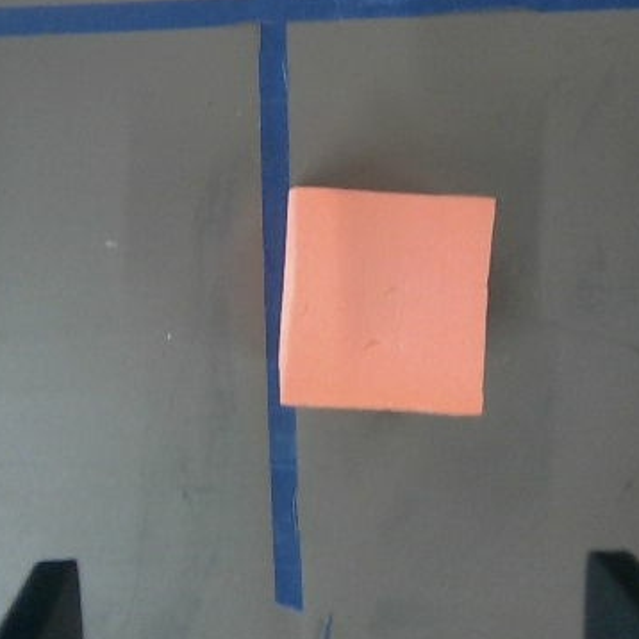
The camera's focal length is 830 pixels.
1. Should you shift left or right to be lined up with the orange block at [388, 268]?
Right
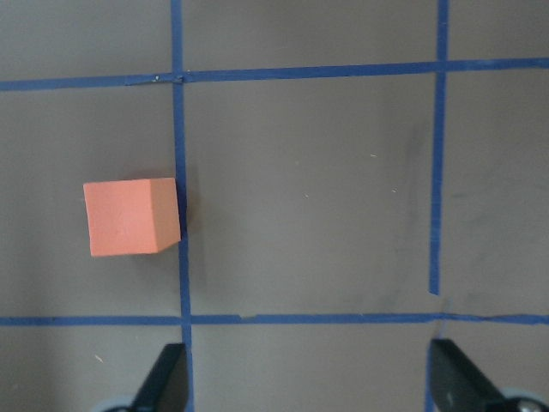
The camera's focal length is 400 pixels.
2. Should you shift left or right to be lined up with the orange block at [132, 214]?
Left
